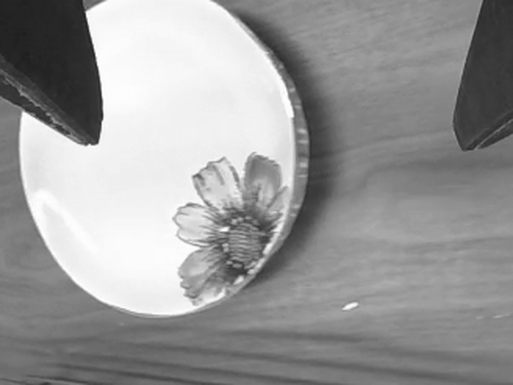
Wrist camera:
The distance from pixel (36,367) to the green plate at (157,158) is 21.7 centimetres.
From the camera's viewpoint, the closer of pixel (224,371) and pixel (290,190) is pixel (290,190).
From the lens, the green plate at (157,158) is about 39.2 centimetres away.
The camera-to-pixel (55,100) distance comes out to 11.6 centimetres.
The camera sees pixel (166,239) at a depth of 38.9 centimetres.
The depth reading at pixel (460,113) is 15.0 centimetres.
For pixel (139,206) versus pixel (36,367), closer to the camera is pixel (139,206).
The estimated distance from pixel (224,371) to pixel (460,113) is 30.0 centimetres.
